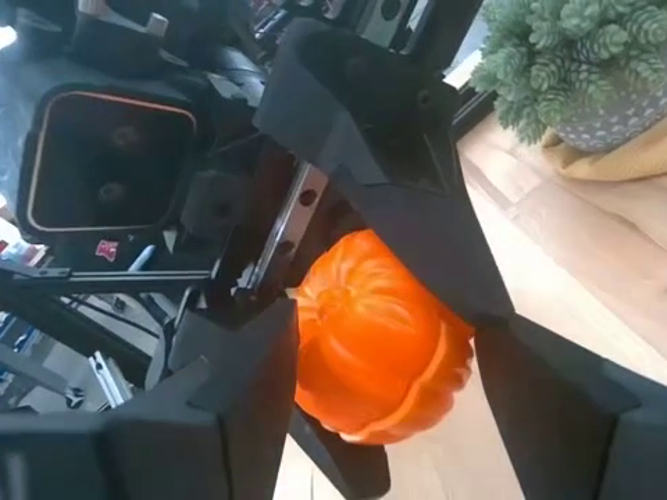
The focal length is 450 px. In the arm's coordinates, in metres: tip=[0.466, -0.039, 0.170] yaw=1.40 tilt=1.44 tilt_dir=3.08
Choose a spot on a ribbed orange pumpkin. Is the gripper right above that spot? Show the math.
Ribbed orange pumpkin: at (385, 353)
Where the gripper would land: (395, 321)
Offset right in the picture ≈ -0.004 m
Offset up in the picture ≈ -0.009 m
Picture right, in the arm's axes = (cos(yaw), sin(yaw)) = (cos(1.40), sin(1.40)) = (0.170, 0.985)
Picture up, in the arm's axes = (-sin(yaw), cos(yaw)) = (-0.985, 0.170)
Move = offset right × picture right + offset up × picture up = -0.004 × (0.170, 0.985) + (-0.009) × (-0.985, 0.170) = (0.008, -0.005) m
New position = tip + move = (0.466, -0.039) + (0.008, -0.005) = (0.474, -0.044) m
Distance to move = √(0.008² + (-0.005)²) = 0.009 m
Lined up (within 0.02 m)? 0.009 < 0.02, so yes
